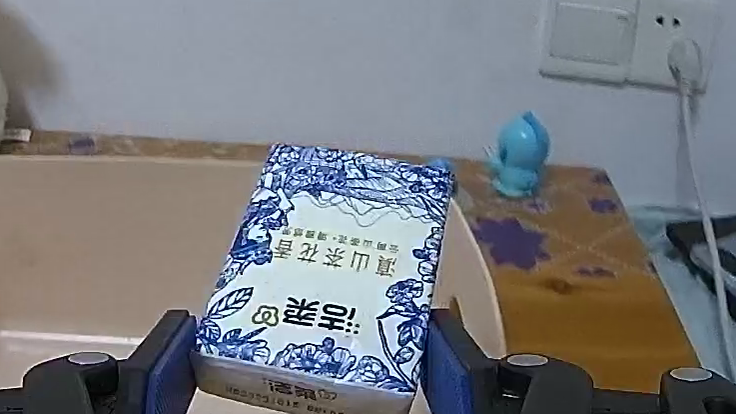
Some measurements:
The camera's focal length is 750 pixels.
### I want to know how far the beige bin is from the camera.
about 16.5 inches

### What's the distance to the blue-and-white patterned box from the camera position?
about 5.4 inches

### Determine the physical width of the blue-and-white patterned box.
about 1.6 inches

